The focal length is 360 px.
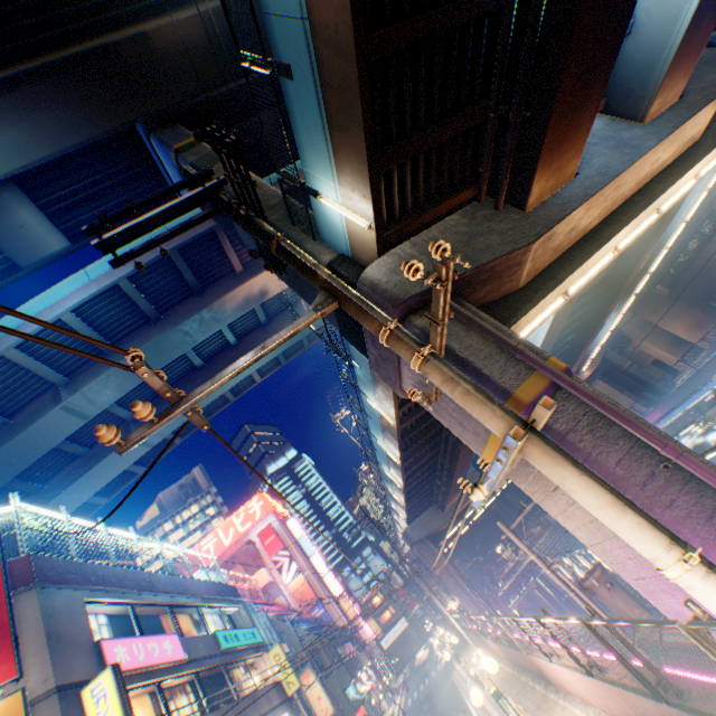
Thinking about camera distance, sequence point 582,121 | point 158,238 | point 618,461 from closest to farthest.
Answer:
point 158,238
point 618,461
point 582,121

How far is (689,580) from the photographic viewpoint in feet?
6.11

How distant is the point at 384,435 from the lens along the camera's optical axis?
1914 centimetres

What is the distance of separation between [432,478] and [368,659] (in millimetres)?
27083

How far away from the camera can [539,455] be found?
7.56ft

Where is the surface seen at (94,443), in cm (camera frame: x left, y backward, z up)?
(1809, -2458, -588)

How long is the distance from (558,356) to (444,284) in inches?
1435

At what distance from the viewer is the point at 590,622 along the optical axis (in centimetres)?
522

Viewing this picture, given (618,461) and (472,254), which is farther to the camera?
(472,254)

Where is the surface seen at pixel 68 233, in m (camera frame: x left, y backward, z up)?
(14.58, -18.05, 6.29)

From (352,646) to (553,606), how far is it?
24245 mm

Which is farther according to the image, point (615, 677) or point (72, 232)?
point (72, 232)

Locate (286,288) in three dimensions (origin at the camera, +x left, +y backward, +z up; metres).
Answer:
(5.05, -25.47, 4.97)

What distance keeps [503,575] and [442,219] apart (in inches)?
1659

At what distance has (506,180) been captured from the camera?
8234 mm

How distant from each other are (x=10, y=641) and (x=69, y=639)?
60.0 inches

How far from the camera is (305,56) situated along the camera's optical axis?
6219 mm

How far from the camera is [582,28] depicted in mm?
6121

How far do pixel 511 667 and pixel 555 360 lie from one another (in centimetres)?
1558

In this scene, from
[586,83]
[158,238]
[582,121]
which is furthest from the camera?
[582,121]

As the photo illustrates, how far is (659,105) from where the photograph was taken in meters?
10.3

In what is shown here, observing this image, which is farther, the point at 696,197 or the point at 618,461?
the point at 696,197

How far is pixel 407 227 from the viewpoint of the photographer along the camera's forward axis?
8.48 metres
